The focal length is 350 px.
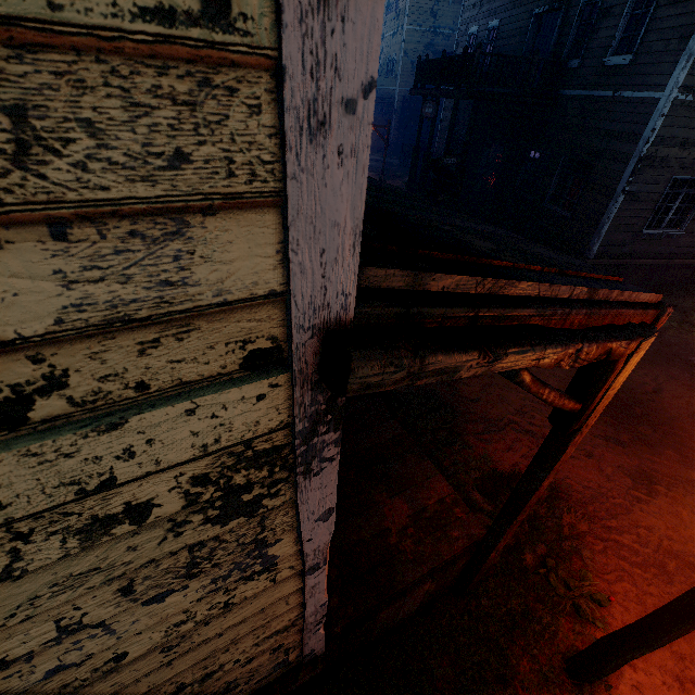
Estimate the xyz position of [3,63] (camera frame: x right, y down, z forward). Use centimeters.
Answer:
(-43, -36, 44)

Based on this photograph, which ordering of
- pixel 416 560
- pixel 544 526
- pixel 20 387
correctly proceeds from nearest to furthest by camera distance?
pixel 20 387, pixel 416 560, pixel 544 526

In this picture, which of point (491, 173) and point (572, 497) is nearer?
point (572, 497)

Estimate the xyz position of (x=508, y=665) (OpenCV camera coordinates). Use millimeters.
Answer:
(1654, 3258, 3564)

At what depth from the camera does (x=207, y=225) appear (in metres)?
0.65

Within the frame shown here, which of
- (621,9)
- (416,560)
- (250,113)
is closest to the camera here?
(250,113)

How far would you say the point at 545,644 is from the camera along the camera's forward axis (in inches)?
147

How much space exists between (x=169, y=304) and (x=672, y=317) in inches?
528

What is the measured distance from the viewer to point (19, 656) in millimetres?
1059

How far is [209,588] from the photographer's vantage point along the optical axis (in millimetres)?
1387

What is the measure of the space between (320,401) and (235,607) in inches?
50.1

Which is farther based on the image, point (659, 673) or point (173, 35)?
point (659, 673)

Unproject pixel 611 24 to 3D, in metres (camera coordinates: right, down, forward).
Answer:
(7.20, -8.80, 9.46)

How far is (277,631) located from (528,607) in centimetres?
331

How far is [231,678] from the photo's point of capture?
2.12 m

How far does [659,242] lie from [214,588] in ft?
46.5

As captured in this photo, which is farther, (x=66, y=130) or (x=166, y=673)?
(x=166, y=673)

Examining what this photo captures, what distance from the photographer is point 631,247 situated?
10.5m

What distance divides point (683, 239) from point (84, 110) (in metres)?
14.9

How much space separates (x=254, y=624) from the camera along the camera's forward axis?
183cm

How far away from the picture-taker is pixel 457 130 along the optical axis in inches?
712

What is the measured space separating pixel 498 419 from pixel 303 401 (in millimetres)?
6174

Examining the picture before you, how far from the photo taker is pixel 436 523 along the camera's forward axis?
3680mm
